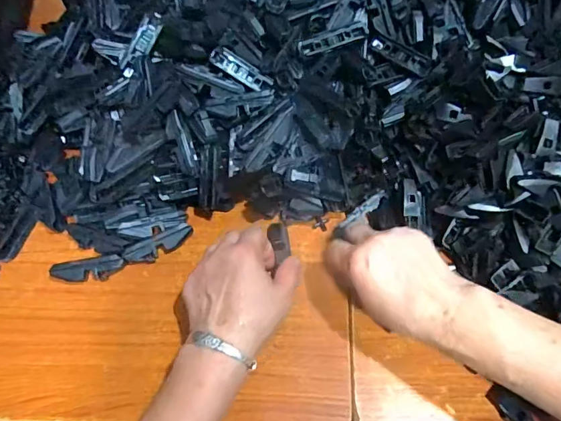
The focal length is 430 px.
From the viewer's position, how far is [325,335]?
0.405 metres

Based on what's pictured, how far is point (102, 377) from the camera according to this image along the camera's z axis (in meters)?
0.405

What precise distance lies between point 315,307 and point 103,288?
21.8cm

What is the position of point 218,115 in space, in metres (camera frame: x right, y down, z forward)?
(-0.064, -0.099, 0.448)

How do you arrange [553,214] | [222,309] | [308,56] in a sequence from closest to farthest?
[222,309] → [553,214] → [308,56]

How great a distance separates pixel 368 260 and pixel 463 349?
0.092 m

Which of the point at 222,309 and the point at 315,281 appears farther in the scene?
the point at 315,281

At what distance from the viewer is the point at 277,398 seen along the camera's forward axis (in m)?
0.381

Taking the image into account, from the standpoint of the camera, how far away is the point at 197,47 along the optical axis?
1.529 feet

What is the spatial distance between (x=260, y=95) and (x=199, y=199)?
131 mm

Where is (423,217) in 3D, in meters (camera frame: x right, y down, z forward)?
(0.146, 0.007, 0.434)

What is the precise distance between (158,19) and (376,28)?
24.1 centimetres

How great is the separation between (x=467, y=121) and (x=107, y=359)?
41.6 centimetres

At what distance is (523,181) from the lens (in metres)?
0.382

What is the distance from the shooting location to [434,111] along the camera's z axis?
42.9cm

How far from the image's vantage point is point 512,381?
28.3 cm

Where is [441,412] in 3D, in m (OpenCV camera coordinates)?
(0.137, 0.172, 0.364)

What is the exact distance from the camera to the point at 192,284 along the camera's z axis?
37.6cm

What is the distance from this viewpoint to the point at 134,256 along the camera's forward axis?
45.1 centimetres

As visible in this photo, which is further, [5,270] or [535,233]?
[5,270]

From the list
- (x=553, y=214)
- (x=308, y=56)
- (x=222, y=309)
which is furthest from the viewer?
(x=308, y=56)

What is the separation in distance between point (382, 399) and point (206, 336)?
16.4 cm
